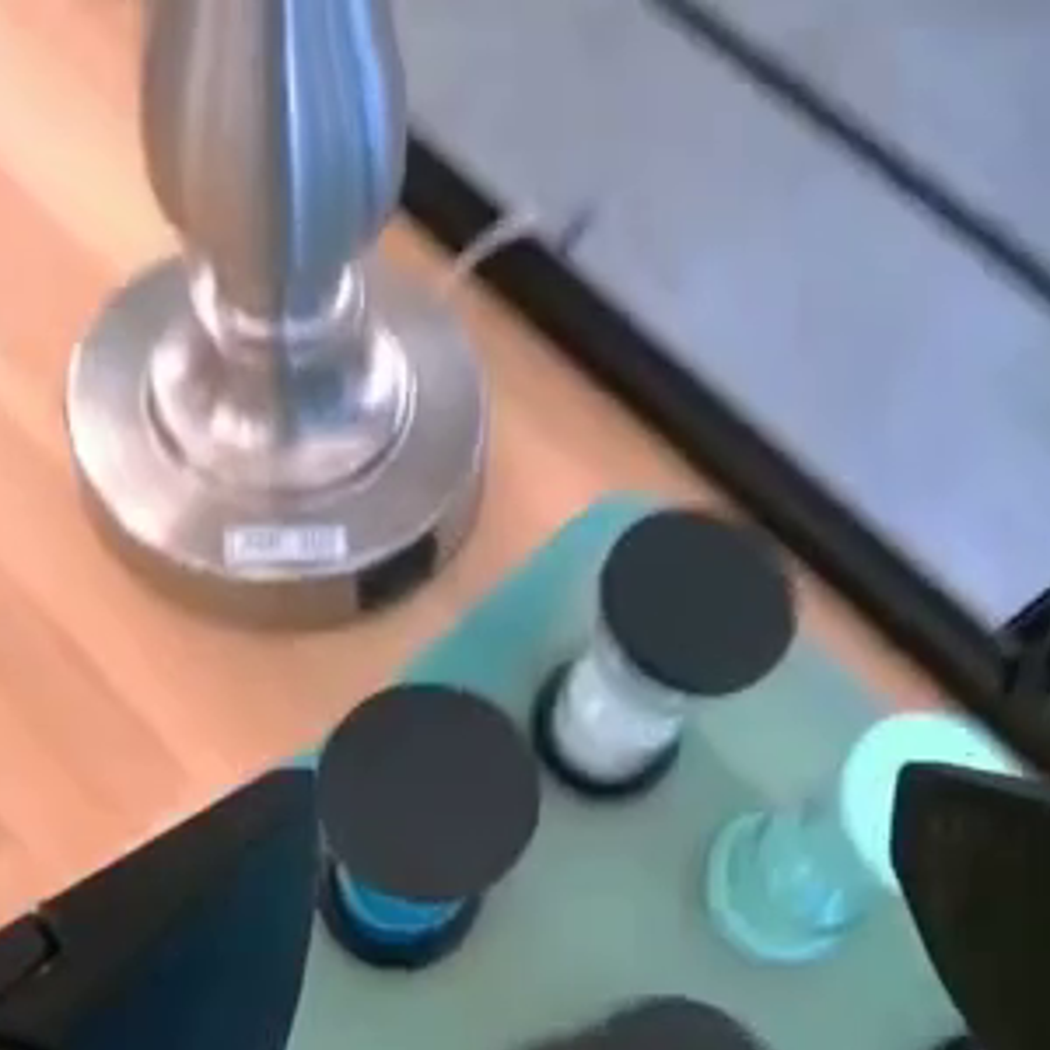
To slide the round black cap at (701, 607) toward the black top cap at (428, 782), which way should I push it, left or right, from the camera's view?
left
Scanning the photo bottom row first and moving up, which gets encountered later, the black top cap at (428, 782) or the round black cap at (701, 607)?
the round black cap
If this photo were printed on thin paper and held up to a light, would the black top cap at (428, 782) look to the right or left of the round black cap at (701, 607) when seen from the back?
right
